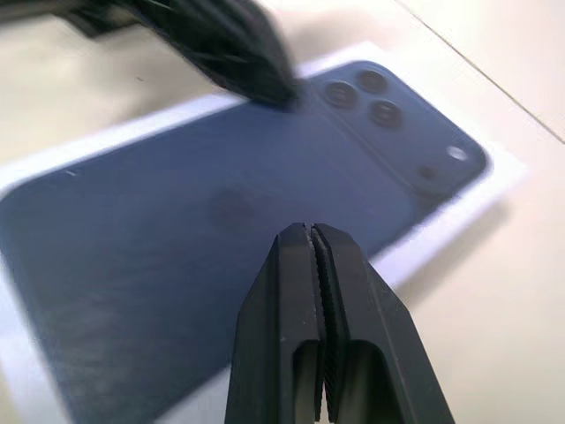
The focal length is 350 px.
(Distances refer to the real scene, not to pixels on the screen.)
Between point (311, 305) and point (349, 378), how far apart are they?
0.015 m

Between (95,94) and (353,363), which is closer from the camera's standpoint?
(353,363)

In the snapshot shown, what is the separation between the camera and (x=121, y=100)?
159 mm

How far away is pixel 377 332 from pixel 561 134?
23.9 cm

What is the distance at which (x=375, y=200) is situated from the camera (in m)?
0.120

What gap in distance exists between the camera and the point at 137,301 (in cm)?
8.9

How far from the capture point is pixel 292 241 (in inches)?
3.07

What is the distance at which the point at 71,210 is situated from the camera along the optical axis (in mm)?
101

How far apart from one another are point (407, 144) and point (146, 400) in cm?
12.3

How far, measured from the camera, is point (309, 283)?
0.220 ft

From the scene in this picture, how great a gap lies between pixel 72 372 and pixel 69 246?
0.111 ft

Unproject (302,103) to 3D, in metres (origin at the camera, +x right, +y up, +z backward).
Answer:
(0.010, 0.046, -0.147)

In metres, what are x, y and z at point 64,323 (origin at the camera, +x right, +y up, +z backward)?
(-0.053, -0.028, -0.086)

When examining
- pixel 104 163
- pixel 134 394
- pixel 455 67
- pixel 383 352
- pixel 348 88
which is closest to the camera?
pixel 383 352

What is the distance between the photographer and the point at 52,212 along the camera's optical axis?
0.101 metres

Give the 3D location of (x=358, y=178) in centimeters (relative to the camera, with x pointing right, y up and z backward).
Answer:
(2.9, 1.2, -12.4)

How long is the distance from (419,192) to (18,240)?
0.421 feet

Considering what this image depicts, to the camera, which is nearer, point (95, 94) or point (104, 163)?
point (104, 163)

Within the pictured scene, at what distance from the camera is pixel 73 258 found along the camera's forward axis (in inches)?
3.72

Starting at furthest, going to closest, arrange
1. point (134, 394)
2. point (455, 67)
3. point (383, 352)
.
point (455, 67) → point (134, 394) → point (383, 352)

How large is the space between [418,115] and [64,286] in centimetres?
14.6

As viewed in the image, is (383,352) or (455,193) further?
(455,193)

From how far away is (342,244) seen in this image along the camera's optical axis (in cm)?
7.9
